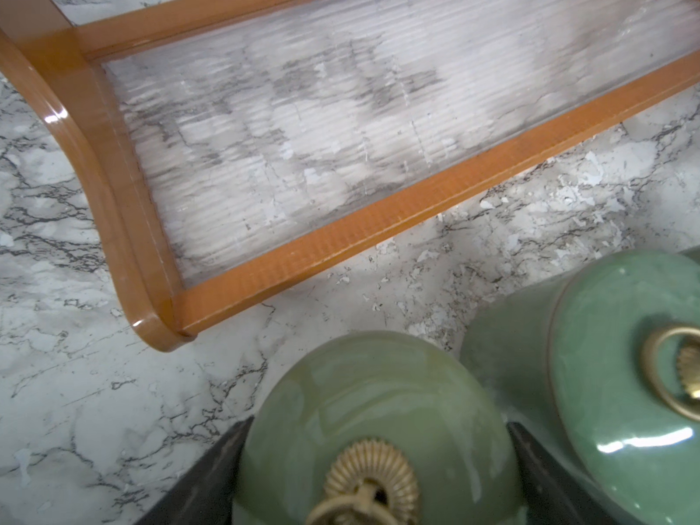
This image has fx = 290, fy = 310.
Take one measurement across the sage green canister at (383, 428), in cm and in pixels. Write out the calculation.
Actual size ≈ 6.7 cm
Edges: (250, 428), (505, 428)
Size in the image = 505 − 250 = 255 px
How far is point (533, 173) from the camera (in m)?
0.205
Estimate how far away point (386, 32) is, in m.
0.218
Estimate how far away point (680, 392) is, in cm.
7.8
